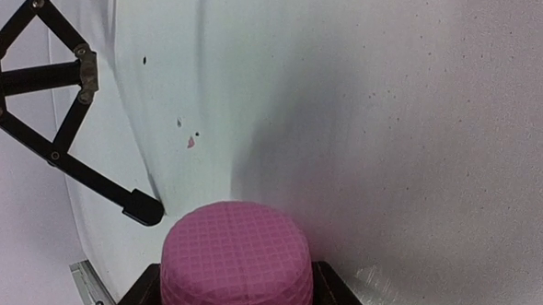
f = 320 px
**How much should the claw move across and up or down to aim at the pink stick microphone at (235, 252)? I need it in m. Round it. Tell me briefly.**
Go 0.00 m left and 0.03 m up.

